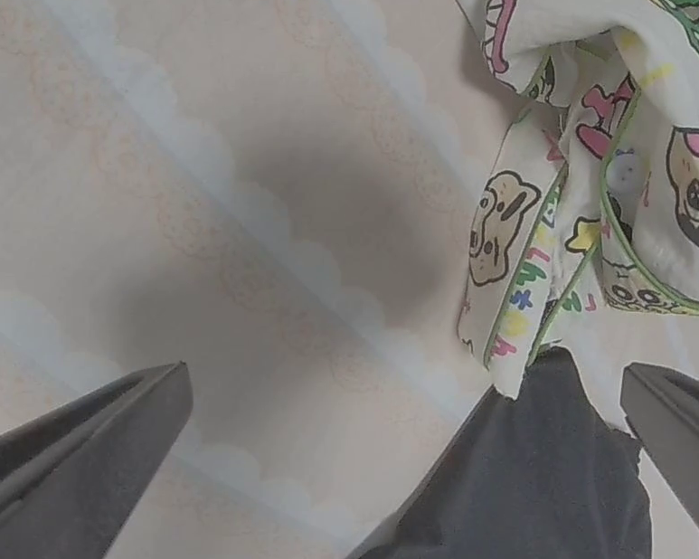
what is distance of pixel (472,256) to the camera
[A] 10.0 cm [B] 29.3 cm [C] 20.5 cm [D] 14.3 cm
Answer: C
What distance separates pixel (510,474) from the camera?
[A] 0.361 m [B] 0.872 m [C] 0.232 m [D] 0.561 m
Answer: C
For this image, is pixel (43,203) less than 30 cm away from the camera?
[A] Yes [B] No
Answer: A
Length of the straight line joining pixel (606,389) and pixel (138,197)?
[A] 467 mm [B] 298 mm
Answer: B
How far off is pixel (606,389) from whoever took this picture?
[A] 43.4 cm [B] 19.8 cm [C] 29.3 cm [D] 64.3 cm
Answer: C
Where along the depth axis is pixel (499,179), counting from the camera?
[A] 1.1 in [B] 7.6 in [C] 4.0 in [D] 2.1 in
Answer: B
